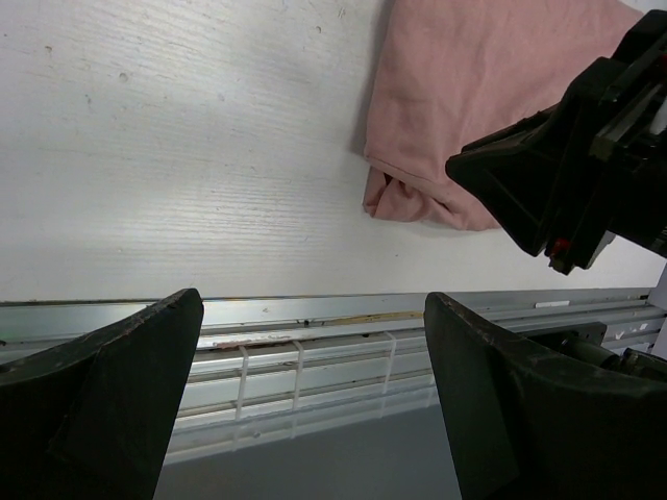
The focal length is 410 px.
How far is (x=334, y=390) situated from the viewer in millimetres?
380

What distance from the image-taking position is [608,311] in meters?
0.606

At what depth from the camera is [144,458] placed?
0.106 m

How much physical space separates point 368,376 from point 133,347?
1.060 feet

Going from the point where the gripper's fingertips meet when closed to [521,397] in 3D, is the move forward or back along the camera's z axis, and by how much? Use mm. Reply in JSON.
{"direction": "back", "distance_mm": 74}

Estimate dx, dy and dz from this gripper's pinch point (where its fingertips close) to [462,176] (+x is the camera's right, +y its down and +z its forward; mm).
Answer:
(87, -63, 95)

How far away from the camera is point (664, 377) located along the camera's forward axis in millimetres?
428

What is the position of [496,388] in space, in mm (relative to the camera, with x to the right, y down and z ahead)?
(36, 28, 86)

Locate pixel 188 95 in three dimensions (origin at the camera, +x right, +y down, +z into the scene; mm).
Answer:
(-81, -94, 241)

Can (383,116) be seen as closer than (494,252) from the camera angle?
Yes

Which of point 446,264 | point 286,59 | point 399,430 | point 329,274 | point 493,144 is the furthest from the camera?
point 399,430

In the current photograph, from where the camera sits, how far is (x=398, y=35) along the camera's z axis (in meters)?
0.275

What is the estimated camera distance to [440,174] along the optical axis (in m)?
0.311

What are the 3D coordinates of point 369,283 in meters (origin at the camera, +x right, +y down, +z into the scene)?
(0.038, 0.026, 0.355)

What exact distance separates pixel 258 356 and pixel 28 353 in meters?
0.153

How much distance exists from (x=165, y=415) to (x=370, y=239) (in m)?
0.244

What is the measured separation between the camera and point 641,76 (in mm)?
142

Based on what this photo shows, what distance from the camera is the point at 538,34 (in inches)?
12.87

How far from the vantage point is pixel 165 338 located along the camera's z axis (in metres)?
0.119

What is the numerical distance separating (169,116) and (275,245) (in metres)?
0.111

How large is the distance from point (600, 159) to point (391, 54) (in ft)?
0.585

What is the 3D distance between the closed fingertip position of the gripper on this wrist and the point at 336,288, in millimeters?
191

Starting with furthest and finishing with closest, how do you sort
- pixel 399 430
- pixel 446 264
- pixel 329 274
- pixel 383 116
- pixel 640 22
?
pixel 399 430 > pixel 446 264 > pixel 329 274 > pixel 383 116 > pixel 640 22

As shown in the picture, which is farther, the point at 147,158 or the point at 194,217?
the point at 194,217

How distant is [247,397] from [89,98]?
0.792 feet

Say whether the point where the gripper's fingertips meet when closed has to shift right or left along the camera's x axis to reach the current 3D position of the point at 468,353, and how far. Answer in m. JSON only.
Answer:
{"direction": "right", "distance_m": 0.041}
